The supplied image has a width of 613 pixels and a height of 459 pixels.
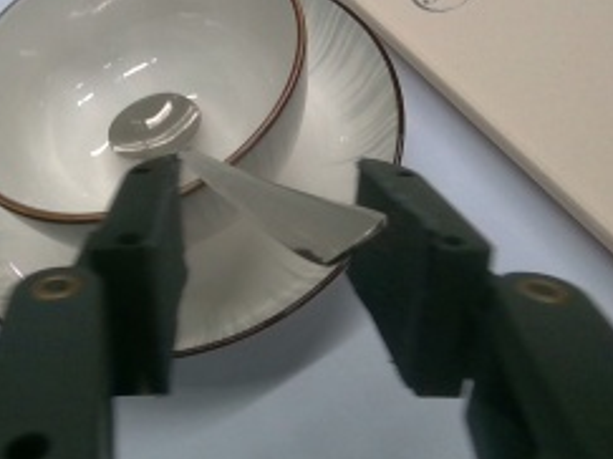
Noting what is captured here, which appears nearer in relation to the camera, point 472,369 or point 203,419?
point 472,369

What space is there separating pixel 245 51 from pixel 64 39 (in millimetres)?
68

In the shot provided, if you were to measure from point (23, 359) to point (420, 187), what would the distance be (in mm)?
71

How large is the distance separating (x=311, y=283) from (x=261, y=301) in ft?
0.062

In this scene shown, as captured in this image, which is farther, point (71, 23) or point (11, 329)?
point (71, 23)

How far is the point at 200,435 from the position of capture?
0.587 ft

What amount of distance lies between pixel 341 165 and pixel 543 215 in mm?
74

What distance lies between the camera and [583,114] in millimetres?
227

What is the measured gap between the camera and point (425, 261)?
0.085 metres

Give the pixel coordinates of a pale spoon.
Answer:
[271,210]

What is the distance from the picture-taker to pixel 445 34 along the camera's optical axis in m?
0.253

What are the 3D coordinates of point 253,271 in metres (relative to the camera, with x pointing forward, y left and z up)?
(0.193, 0.019, -0.015)

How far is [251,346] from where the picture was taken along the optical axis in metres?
0.192

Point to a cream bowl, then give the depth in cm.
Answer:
[74, 66], 19.6 cm

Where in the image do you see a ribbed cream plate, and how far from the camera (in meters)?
[354, 104], 0.216 meters

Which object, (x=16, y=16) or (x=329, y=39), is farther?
(x=329, y=39)

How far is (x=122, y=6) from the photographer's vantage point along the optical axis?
0.644 feet

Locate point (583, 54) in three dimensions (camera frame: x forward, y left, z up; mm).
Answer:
(241, -113, 73)

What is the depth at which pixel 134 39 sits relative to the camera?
0.664 ft

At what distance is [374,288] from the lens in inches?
4.09
